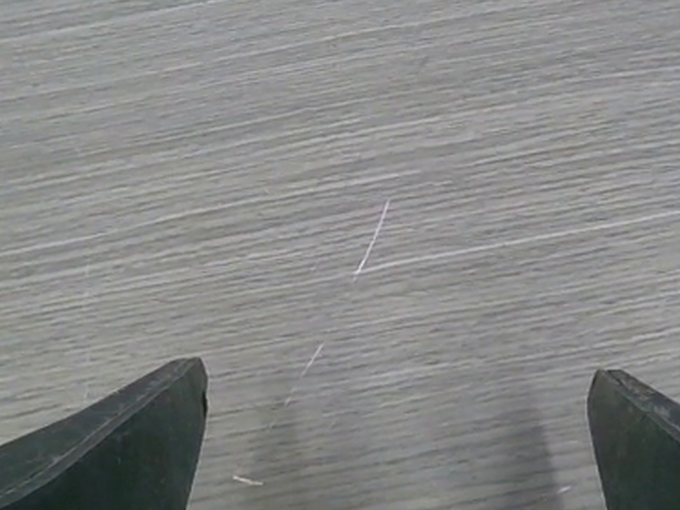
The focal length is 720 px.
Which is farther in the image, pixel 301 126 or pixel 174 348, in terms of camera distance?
pixel 301 126

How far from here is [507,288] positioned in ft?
0.676

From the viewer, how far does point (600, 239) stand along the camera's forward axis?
0.690ft

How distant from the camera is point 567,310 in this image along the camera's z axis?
0.200 m

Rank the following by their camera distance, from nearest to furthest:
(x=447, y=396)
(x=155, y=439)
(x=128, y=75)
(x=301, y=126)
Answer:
1. (x=155, y=439)
2. (x=447, y=396)
3. (x=301, y=126)
4. (x=128, y=75)

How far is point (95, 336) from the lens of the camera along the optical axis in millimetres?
216

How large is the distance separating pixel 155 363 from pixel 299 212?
64 mm

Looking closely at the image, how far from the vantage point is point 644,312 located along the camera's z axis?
19.6cm

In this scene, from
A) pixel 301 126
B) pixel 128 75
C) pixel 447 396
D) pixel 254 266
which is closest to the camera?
pixel 447 396

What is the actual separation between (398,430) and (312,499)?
1.13 inches

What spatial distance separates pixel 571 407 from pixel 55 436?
0.132 meters

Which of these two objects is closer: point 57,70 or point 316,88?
point 316,88

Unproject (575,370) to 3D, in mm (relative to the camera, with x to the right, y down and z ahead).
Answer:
(65, 32, 191)

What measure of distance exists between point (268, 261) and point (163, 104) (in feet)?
0.255

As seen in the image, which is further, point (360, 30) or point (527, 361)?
point (360, 30)

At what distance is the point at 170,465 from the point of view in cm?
13.2

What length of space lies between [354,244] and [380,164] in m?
0.031

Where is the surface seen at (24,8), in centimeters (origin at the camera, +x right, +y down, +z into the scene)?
(-12.2, -9.6, 29.5)

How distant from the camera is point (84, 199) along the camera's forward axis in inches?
9.57

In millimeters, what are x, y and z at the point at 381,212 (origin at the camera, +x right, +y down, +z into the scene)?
(13, -13, 225)

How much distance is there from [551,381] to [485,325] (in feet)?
0.080

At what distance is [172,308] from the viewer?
21.8cm

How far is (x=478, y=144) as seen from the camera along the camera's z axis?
9.21 inches
